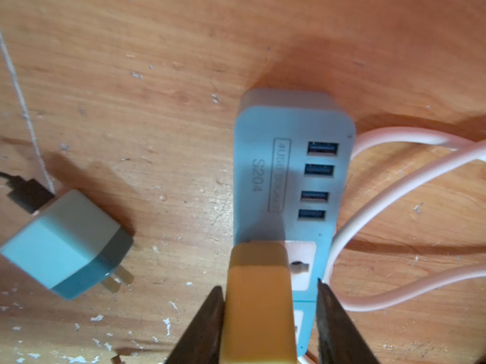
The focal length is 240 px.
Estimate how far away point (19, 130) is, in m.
0.12
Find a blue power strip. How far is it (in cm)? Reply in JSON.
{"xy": [270, 177], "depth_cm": 9.7}
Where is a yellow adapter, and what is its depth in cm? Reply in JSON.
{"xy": [258, 324], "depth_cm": 8.0}
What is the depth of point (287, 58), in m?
0.11
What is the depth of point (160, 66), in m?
0.11
